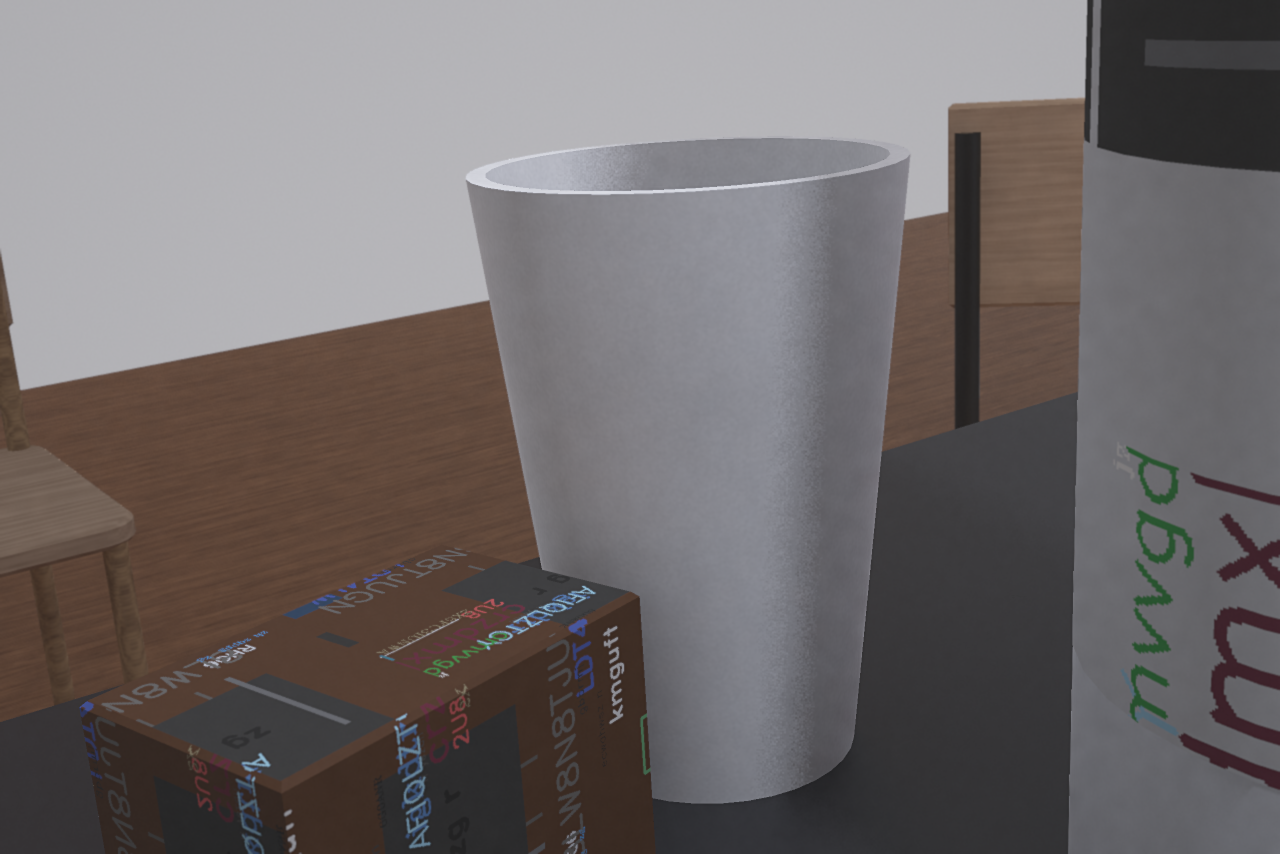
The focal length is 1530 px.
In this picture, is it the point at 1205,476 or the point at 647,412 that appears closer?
the point at 1205,476

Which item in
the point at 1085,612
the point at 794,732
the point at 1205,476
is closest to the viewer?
the point at 1205,476

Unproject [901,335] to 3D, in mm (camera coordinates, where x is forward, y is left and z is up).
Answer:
(4274, -729, 255)

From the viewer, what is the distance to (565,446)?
22.8 centimetres

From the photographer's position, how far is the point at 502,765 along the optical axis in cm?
19.3

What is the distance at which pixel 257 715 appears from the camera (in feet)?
0.594

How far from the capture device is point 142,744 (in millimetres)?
180

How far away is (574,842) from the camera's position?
8.14 inches

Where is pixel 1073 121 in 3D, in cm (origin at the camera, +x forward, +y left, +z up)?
(162.7, -46.0, 32.4)

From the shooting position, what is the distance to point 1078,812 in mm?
198

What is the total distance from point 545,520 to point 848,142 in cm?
8.0

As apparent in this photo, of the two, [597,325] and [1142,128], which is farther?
[597,325]

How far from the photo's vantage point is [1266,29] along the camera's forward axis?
14.4 cm

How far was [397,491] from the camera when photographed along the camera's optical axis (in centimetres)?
320.2

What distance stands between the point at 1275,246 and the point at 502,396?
3.766 m

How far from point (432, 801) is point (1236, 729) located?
9.2 centimetres

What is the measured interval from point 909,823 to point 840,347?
0.074 metres

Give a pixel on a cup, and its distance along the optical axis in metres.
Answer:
(708, 421), 0.218 metres
